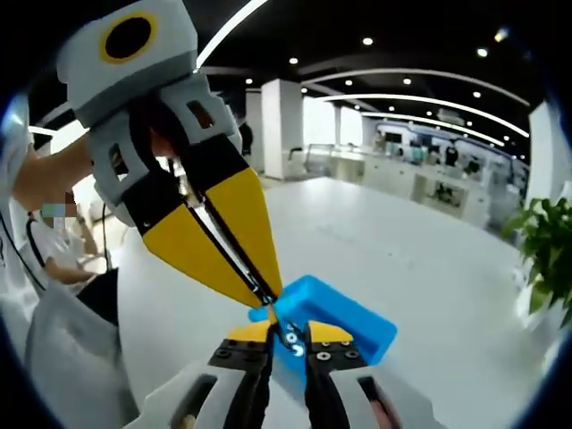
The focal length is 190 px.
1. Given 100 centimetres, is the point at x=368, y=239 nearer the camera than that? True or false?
True.
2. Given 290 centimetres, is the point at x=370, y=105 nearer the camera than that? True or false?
False.
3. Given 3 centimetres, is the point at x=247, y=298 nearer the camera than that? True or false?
False.
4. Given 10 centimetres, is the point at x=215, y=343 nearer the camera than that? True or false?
False.
